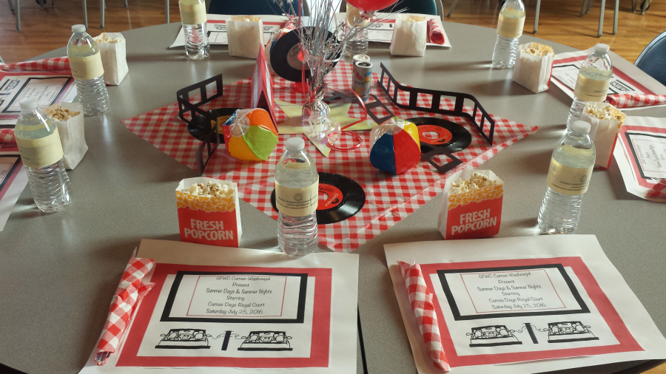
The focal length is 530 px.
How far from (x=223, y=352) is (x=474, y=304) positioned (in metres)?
0.44

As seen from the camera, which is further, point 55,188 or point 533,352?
point 55,188

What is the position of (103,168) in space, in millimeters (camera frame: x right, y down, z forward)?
(-569, -47, 1316)

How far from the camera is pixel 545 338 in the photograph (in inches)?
34.3

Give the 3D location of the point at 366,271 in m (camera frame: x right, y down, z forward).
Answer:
(0.06, 0.16, 1.01)

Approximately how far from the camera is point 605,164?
52.9 inches

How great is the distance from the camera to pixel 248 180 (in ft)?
4.22

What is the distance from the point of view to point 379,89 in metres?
1.73

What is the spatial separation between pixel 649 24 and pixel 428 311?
4.86m

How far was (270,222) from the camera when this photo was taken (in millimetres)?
1149

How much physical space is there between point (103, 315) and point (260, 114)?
24.4 inches

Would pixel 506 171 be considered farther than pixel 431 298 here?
Yes

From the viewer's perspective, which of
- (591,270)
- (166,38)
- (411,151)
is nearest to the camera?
(591,270)

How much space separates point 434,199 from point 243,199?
442mm

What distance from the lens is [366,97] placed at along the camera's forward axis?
165 centimetres

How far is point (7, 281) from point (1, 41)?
3.70m

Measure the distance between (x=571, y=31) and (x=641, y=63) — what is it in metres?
2.77

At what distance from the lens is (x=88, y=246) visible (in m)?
1.06

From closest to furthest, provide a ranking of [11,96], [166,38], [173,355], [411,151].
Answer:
[173,355]
[411,151]
[11,96]
[166,38]

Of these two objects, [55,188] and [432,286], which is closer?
[432,286]

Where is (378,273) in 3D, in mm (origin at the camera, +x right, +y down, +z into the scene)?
(87, 164, 1011)

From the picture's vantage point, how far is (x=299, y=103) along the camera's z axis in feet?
5.40

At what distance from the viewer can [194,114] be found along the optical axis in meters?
1.48
